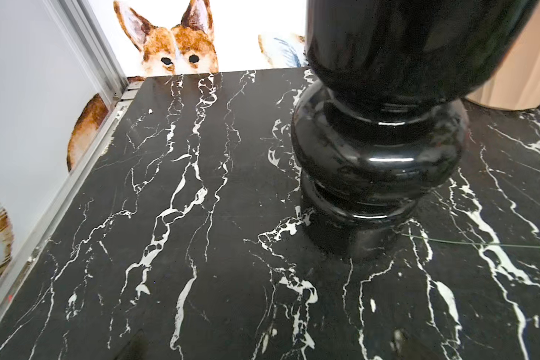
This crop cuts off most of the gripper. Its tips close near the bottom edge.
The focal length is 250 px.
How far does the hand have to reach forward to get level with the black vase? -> Roughly 5.9 cm
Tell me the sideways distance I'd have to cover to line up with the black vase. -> 5.0 cm right
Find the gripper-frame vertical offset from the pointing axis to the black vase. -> 4.4 cm up
